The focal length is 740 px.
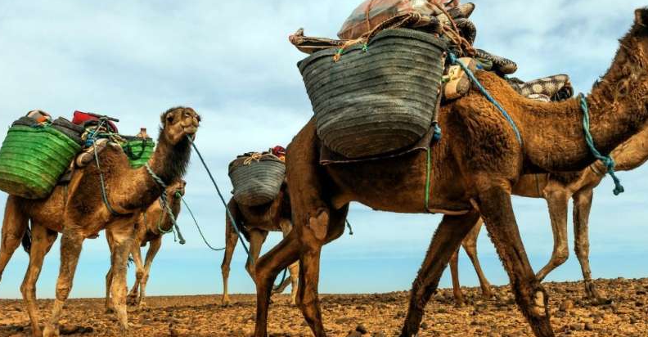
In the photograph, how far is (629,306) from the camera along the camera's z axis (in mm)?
10220

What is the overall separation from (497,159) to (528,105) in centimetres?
69

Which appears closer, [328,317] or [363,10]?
[363,10]

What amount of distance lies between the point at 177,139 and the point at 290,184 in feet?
7.36

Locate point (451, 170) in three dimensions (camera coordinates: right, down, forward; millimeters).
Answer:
(1107, 18, 6356)

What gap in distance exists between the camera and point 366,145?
20.6 feet

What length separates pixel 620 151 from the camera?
1123 centimetres

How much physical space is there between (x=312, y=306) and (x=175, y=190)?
9.35 m

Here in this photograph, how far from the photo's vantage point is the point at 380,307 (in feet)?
39.6

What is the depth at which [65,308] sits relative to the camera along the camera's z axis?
52.2 feet

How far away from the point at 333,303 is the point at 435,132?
7.87 m

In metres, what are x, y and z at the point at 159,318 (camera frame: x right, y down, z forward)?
(-2.67, 2.44, 12.34)

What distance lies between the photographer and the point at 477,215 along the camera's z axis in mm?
6708

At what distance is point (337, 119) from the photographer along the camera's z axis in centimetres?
639

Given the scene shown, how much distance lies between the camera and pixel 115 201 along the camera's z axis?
9790 millimetres

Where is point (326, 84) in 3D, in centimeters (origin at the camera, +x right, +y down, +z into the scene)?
(3, -76, 664)

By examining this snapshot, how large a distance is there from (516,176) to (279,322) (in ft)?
19.2

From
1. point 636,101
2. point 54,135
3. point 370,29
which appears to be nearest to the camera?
point 636,101

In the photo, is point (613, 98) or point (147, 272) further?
point (147, 272)

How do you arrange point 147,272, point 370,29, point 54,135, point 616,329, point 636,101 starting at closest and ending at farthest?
point 636,101 → point 370,29 → point 616,329 → point 54,135 → point 147,272

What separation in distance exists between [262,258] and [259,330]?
0.75m

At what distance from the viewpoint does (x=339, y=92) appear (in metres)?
6.48

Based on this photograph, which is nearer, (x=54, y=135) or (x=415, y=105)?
(x=415, y=105)
